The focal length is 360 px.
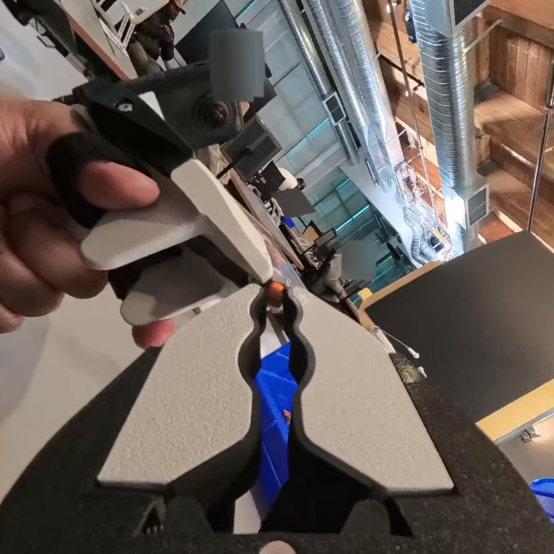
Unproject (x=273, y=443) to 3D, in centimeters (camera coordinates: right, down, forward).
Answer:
(-0.3, 15.5, 31.7)

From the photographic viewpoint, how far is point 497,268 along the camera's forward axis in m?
0.76

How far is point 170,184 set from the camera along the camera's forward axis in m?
0.15

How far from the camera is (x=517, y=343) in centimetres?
66.2

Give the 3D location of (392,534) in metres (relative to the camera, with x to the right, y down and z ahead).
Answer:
(0.020, 0.044, 0.056)

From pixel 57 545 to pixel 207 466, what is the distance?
0.081 ft

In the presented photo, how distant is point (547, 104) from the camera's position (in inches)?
108.89

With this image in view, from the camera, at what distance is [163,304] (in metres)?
0.17

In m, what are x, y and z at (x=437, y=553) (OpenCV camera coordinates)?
(0.025, 0.042, 0.051)

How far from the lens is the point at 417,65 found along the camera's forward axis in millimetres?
4788

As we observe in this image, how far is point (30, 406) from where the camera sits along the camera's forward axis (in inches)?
7.67

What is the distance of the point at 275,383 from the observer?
408 millimetres

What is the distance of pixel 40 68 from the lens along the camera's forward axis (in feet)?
1.86
